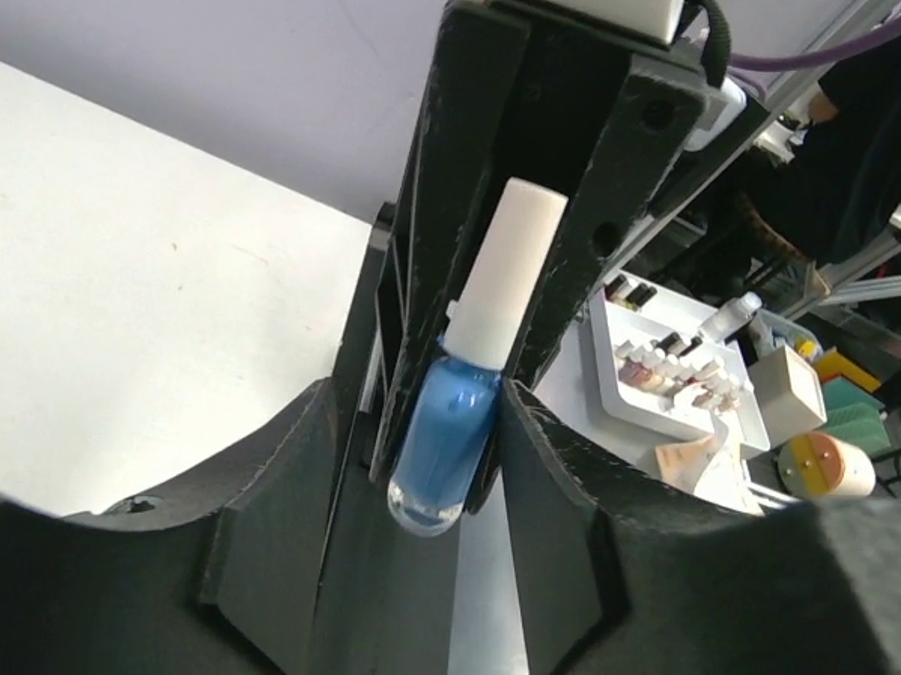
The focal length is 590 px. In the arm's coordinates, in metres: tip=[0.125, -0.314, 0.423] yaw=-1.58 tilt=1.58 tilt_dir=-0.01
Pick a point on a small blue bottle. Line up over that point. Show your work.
Small blue bottle: pixel (435, 457)
Spot straight below the gripper: (416, 391)
Gap right in the image ≈ 0.007 m
Gap up in the image ≈ -0.015 m
Image right, in the arm's axes = (cos(yaw), sin(yaw)) = (cos(-1.58), sin(-1.58)) = (-0.009, -1.000)
Image up, in the arm's axes = (-sin(yaw), cos(yaw)) = (1.000, -0.009)
Move = gap right × image right + gap up × image up = 0.007 × (-0.009, -1.000) + (-0.015) × (1.000, -0.009) = (-0.015, -0.007) m
Target = tip + move = (0.125, -0.314) + (-0.015, -0.007) = (0.110, -0.321) m
Length of the move = √((-0.015)² + (-0.007)²) = 0.017 m
Lined up already (within 0.02 m)? 0.017 < 0.02, so yes
